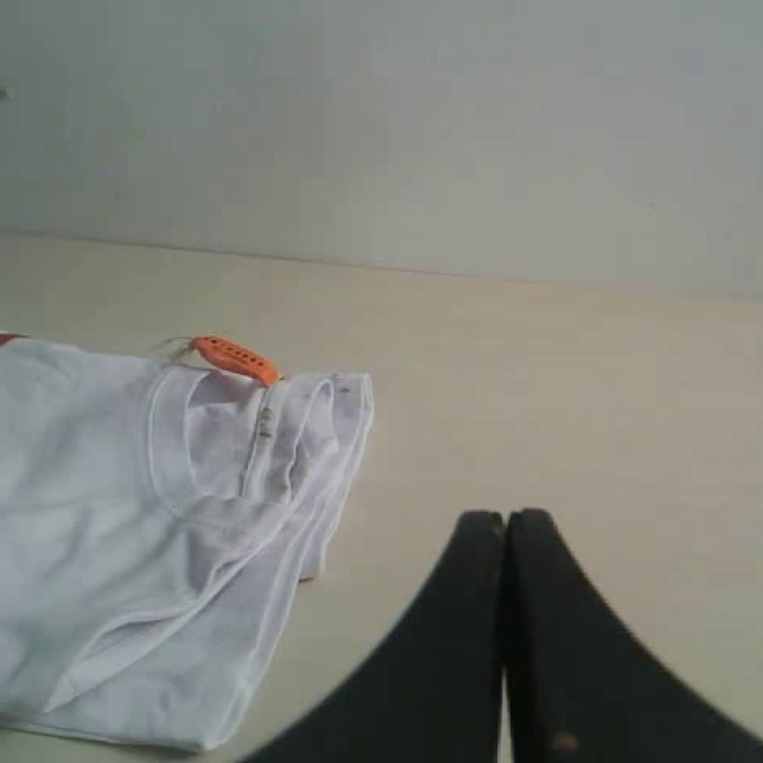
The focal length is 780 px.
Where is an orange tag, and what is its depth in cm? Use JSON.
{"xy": [228, 356], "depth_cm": 44.8}
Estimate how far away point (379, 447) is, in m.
0.461
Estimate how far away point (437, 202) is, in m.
0.652
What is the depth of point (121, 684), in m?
0.315
